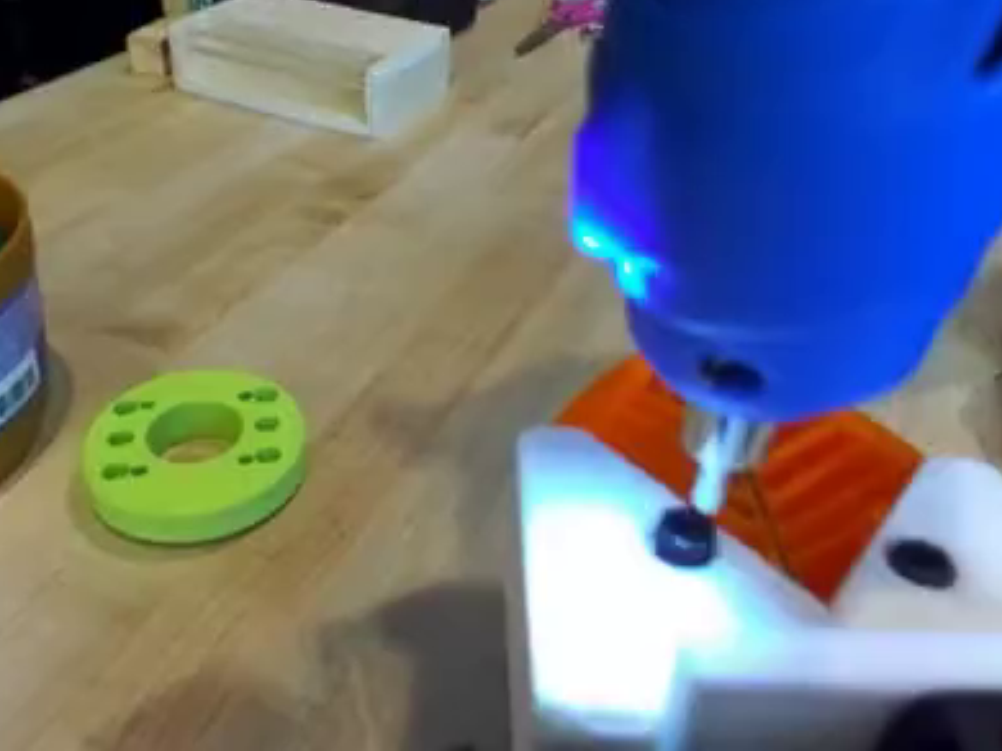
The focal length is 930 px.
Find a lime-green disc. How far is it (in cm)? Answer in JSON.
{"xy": [196, 451], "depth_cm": 39.5}
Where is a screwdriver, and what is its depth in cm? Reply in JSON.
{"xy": [869, 83], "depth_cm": 9.4}
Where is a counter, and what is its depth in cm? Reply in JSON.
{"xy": [407, 235], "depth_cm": 56.2}
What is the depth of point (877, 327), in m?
0.12
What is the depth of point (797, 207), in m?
0.10
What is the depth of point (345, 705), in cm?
30.6
